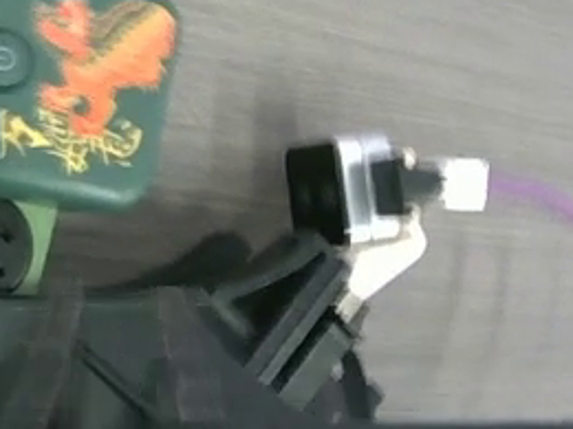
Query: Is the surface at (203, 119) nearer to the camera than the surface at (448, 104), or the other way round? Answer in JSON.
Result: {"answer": "surface at (203, 119)"}
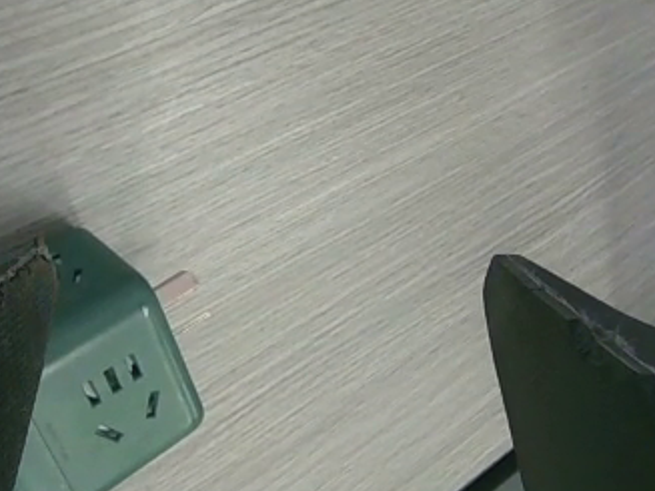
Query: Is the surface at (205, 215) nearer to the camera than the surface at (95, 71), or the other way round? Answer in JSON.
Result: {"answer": "surface at (95, 71)"}
